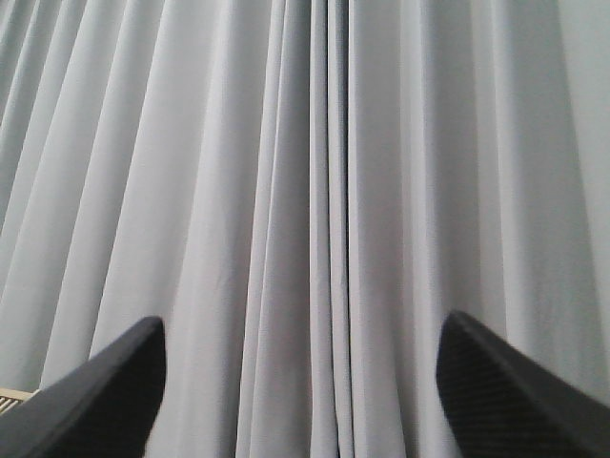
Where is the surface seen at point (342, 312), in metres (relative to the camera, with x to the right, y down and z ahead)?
(0.047, 0.129, 0.644)

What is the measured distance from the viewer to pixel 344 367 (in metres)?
0.623

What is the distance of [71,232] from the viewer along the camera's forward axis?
38.11 inches

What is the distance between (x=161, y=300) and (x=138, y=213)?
16.7 centimetres

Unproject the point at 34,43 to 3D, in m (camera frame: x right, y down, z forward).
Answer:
(-0.654, -0.418, 1.122)

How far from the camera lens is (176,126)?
902 millimetres

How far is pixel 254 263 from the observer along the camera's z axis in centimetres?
72.8

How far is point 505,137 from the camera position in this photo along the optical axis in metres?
0.592

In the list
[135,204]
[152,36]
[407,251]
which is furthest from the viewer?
[152,36]

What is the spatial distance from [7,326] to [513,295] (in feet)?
3.081

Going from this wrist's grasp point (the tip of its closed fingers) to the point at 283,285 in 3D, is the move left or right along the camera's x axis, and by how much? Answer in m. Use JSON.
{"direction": "left", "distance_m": 0.039}

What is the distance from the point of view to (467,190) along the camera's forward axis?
0.628 m

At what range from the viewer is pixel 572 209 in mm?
566

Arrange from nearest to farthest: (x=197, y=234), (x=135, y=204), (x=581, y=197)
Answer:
(x=581, y=197)
(x=197, y=234)
(x=135, y=204)

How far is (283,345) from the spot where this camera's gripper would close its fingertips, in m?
0.596

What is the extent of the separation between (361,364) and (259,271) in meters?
0.210

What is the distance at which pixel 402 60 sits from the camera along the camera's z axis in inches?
28.33

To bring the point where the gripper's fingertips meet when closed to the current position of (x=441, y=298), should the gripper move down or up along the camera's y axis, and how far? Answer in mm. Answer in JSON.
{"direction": "down", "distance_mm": 68}

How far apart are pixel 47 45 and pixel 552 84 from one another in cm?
111.3

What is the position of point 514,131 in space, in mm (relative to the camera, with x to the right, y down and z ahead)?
(258, -110, 590)

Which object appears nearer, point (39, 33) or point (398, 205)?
point (398, 205)

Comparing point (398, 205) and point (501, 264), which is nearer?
point (501, 264)

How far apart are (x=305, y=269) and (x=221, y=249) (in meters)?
0.147

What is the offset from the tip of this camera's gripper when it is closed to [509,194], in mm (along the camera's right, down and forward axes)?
(245, -62, 458)

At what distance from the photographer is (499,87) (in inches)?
24.16

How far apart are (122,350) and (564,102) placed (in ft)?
2.110

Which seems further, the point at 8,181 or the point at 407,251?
the point at 8,181
